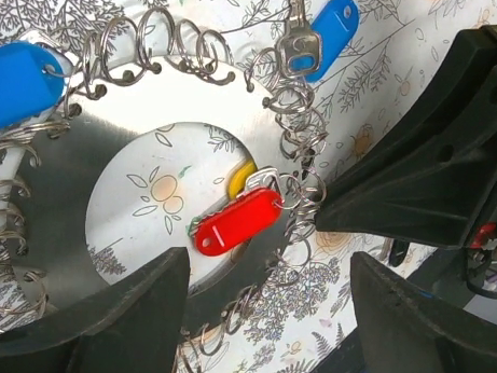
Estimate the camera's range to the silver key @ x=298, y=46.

around 20.6 cm

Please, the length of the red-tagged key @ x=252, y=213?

around 5.0 cm

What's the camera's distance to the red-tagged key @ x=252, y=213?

around 21.0 cm

